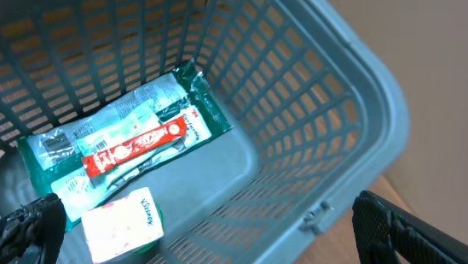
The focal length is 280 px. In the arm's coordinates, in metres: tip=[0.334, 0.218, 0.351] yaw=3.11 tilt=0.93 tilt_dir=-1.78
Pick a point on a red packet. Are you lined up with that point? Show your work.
Red packet: at (100, 162)
Where the gripper would land if lowered straight down: (158, 232)
Error right in the picture ≈ -0.081 m
Error up in the picture ≈ 0.085 m
Picture right, in the arm's axes = (cos(yaw), sin(yaw)) = (cos(3.11), sin(3.11)) = (-1.000, 0.032)
Picture up, in the arm's axes = (-sin(yaw), cos(yaw)) = (-0.032, -1.000)
Move = error right × picture right + error up × picture up = -0.081 × (-1.000, 0.032) + 0.085 × (-0.032, -1.000) = (0.078, -0.088) m
Target = tip + move = (0.334, 0.218) + (0.078, -0.088) = (0.412, 0.130) m
Distance to move = √(0.078² + (-0.088)²) = 0.118 m
Lined up (within 0.02 m)? 0.118 ≥ 0.02, so no
